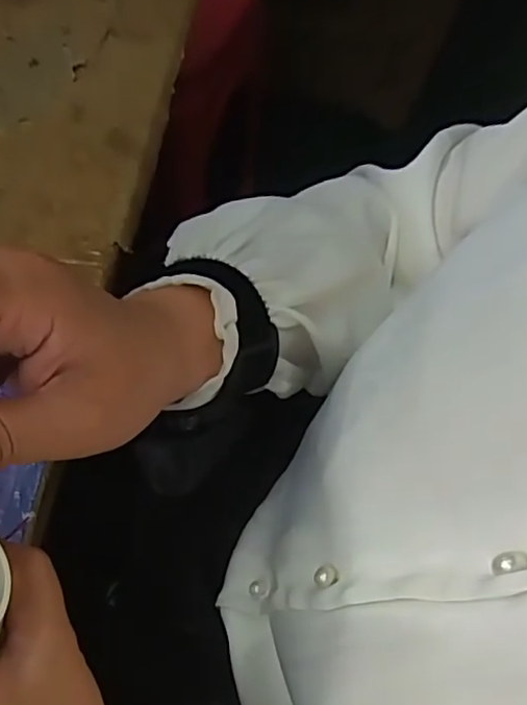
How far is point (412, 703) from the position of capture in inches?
7.62

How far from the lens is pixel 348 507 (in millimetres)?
244

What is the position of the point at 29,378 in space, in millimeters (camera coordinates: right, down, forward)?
(-72, 8, 178)

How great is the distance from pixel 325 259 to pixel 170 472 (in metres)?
0.122

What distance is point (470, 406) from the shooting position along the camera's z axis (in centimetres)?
22.8

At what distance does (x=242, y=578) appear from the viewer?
1.046 feet

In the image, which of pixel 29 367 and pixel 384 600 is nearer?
pixel 29 367

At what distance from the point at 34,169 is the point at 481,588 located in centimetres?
36.8

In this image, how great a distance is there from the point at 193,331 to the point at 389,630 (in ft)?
0.436

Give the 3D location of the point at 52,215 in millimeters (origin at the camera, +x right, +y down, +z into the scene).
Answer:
(-137, -83, 396)

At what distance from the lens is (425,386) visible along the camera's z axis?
240 mm

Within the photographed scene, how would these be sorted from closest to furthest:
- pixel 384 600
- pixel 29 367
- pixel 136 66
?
1. pixel 29 367
2. pixel 384 600
3. pixel 136 66

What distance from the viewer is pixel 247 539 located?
1.106ft

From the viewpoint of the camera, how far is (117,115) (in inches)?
17.38

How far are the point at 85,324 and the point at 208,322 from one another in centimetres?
7.3

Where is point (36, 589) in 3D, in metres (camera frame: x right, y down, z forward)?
(-0.076, 0.079, 0.182)

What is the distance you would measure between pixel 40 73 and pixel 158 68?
83mm

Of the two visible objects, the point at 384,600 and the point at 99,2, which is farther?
the point at 99,2

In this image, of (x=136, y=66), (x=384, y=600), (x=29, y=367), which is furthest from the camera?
(x=136, y=66)

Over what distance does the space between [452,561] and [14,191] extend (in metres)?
0.346

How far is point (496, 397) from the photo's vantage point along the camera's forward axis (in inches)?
8.81

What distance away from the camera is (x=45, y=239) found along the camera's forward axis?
0.385 meters
